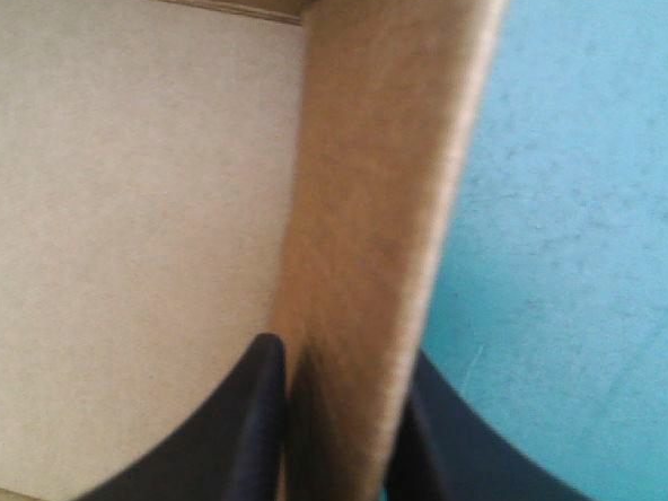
Prompt: camera distance: point (609, 416) less than point (465, 424)?
Response: Nope.

Prompt: Point (15, 82) from point (69, 351), distance? Tell me briefly.
Response: Around 0.092 m.

Prompt: Quick one: depth of point (131, 489)? Tell me briefly.
Response: Depth: 0.066 m.

